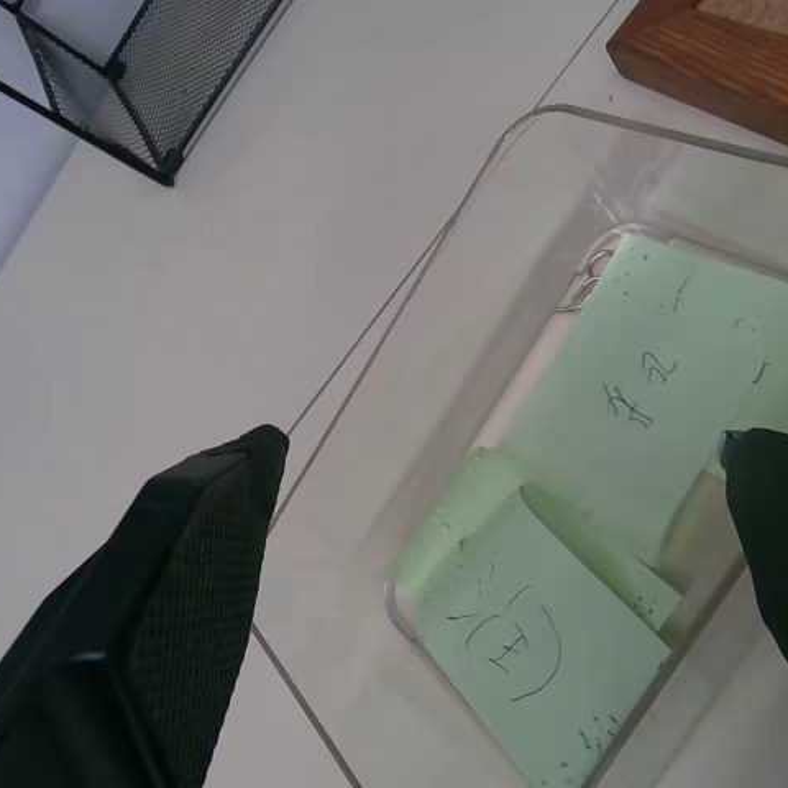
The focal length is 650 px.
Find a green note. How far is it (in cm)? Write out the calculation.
Position in the image: (545, 655)
Edge pixels: (451, 561), (615, 731)
Span in the image = √((615 − 451)² + (731 − 561)²) = 236 px
Actual span ≈ 6.4 cm
Depth = focal length × actual span / span in the image = 650 × 6.4 / 236 = 17.6 cm
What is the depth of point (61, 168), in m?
0.538
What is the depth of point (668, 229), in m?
0.190
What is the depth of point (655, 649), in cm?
15.6
